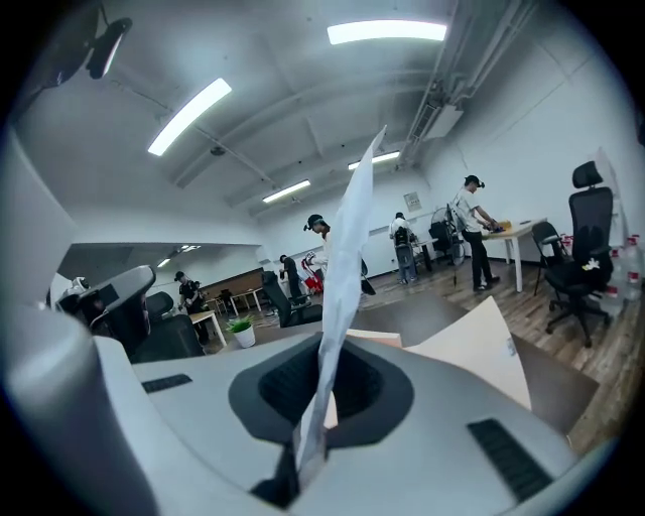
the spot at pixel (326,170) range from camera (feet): 12.1
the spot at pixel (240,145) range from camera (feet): 6.8
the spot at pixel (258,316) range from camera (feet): 13.2
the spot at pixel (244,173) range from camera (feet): 9.9
